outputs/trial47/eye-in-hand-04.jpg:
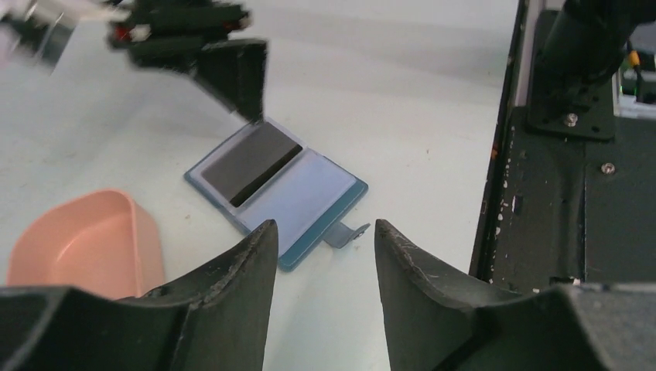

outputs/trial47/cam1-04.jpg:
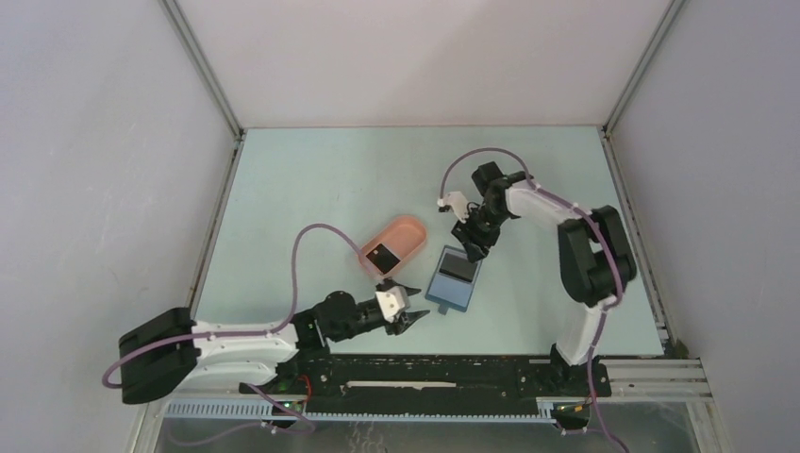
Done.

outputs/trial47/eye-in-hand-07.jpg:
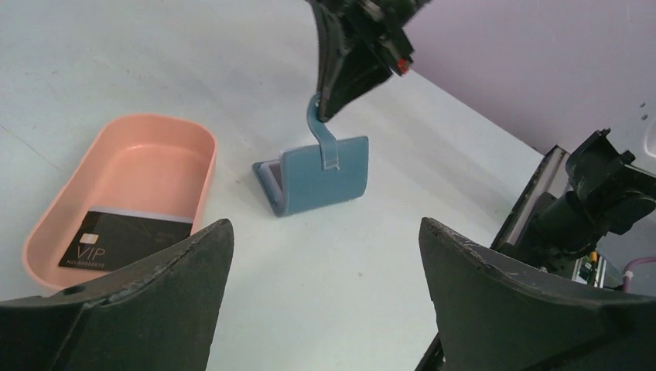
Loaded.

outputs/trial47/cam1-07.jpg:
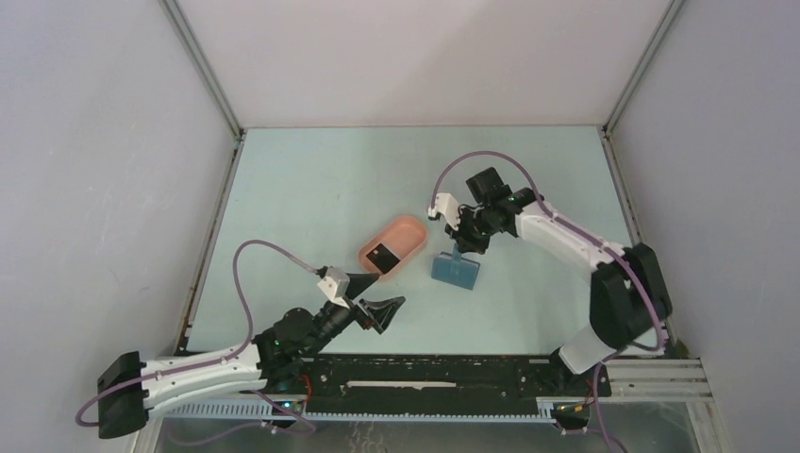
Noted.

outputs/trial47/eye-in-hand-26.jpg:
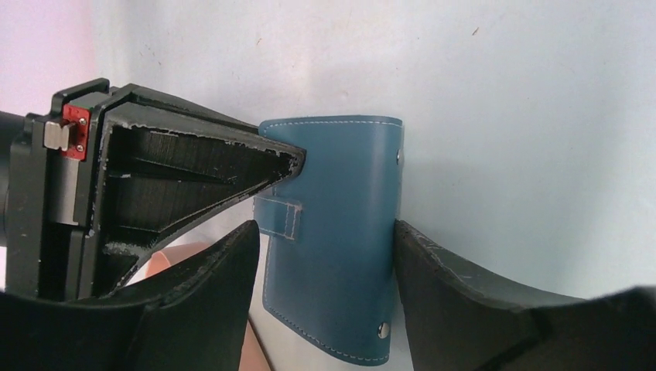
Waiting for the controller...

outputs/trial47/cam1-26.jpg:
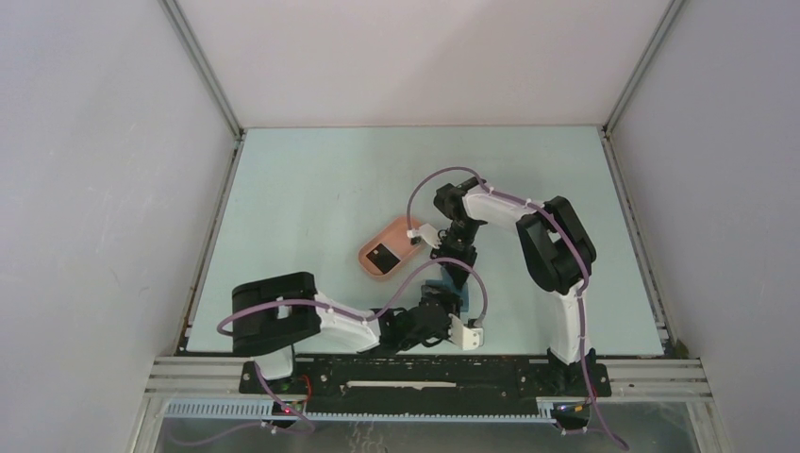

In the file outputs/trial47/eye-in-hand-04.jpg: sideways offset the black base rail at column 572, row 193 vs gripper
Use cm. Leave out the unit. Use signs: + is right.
20.2
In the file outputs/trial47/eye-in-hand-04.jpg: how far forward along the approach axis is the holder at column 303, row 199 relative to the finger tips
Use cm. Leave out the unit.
10.2
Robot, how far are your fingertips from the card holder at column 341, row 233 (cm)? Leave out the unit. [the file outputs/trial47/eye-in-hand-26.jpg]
0.8
